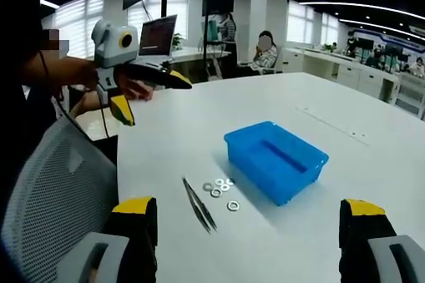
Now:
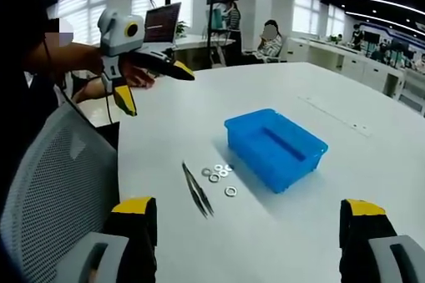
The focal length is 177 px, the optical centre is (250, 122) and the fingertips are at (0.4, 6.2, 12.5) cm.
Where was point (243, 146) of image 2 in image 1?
[243, 159]
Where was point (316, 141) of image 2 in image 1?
[316, 152]
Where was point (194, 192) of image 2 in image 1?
[196, 207]
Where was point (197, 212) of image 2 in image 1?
[200, 227]
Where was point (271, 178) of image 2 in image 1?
[273, 191]
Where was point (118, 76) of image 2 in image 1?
[113, 86]
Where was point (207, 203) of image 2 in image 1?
[209, 218]
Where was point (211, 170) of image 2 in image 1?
[212, 185]
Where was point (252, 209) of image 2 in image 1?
[255, 223]
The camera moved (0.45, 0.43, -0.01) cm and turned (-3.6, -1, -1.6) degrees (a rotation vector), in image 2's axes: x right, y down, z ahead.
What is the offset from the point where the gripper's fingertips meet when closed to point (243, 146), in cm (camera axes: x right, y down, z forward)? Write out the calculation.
Match in image 1: (243, 159)
Lens distortion: small
With the camera's turn undone = (243, 159) rotated by (3.6, 1, 1.6) degrees = (245, 147)
Parallax in x = 245 − 243 = 2 px, too small to triangulate
Depth by eye ≈ 30.4 cm
Right of the camera = (x − centre x) × depth ÷ focal length = (243 − 250) × 30.4 ÷ 177 = -1.2 cm
Down from the camera = (y − centre y) × depth ÷ focal length = (146 − 122) × 30.4 ÷ 177 = 4.1 cm
Offset = (right, down, depth) − fingertips = (-1.2, 4.1, 30.4) − (0.4, 6.2, 12.5) = (-1.6, -2.1, 17.9) cm
Between the fingers? no
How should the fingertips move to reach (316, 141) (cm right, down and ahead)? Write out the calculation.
Match in image 1: (316, 152)
Lens distortion: small
With the camera's turn undone = (316, 152) rotated by (3.6, 1, 1.6) degrees = (318, 143)
Parallax in x = 318 − 316 = 2 px, too small to triangulate
Depth by eye ≈ 30.9 cm
Right of the camera ≈ 12.0 cm
Down from the camera ≈ 3.6 cm
Offset = (right, down, depth) − fingertips = (12.0, 3.6, 30.9) − (0.4, 6.2, 12.5) = (11.6, -2.6, 18.4) cm
Between the fingers? no
